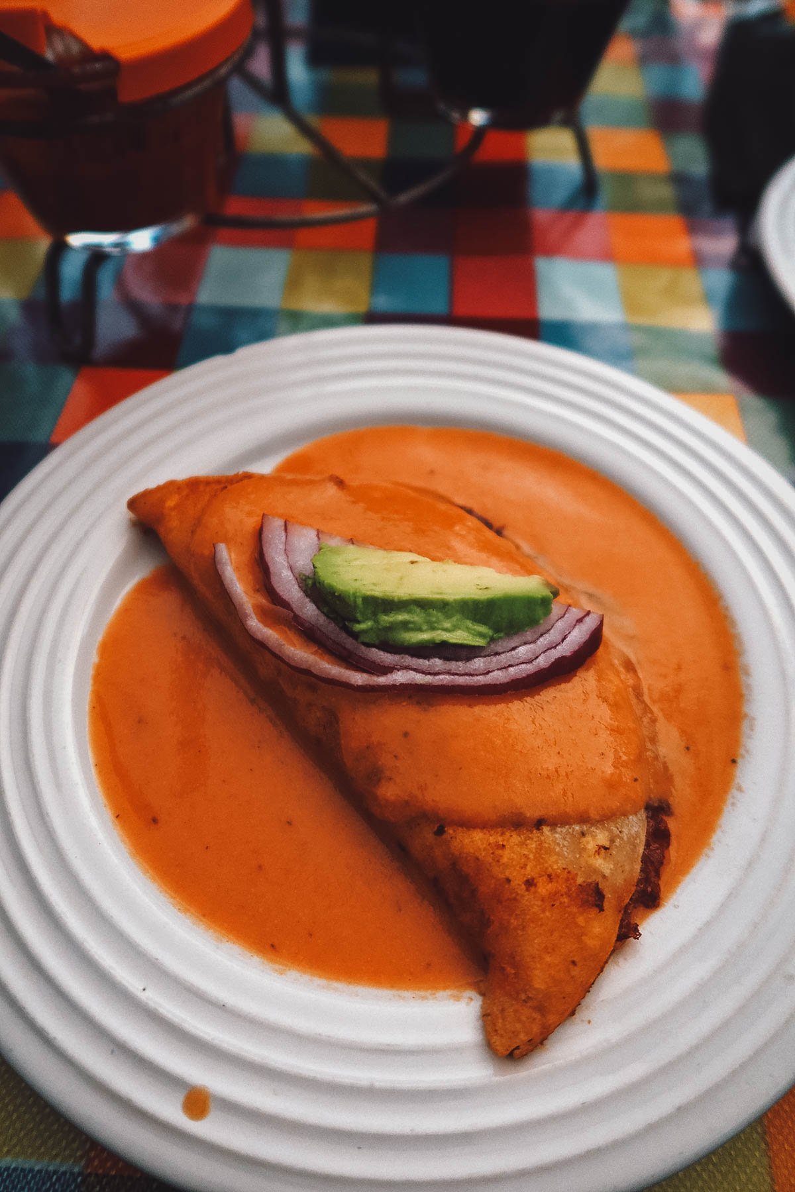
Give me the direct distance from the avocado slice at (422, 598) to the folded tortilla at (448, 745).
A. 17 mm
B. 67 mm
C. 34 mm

C

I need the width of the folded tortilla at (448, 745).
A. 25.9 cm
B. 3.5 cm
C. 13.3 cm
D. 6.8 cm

D

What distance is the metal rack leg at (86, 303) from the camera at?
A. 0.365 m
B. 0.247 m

A

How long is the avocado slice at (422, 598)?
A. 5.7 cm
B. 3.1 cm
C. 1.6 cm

A

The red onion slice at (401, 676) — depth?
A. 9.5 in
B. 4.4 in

A

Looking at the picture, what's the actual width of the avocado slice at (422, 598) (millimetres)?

20 mm.

